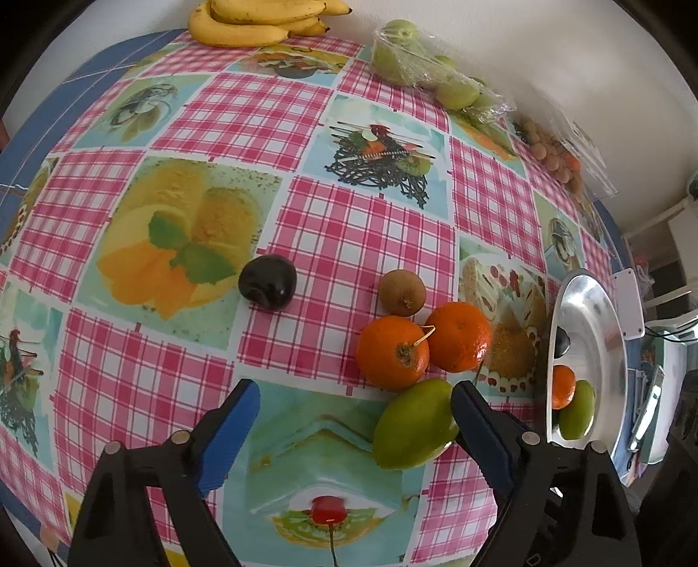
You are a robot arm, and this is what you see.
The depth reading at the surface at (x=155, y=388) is 0.11 meters.
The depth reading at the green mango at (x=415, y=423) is 0.11 meters.
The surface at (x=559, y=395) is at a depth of 0.16 meters.
